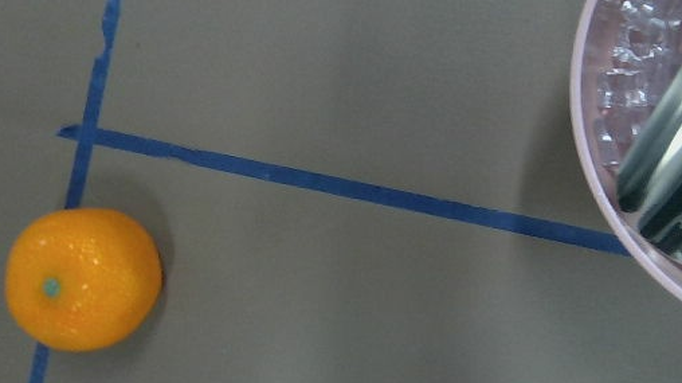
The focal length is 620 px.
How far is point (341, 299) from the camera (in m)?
0.350
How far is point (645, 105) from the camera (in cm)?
29.0
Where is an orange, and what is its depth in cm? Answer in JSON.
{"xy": [83, 281], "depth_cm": 30.9}
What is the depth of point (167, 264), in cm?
36.2
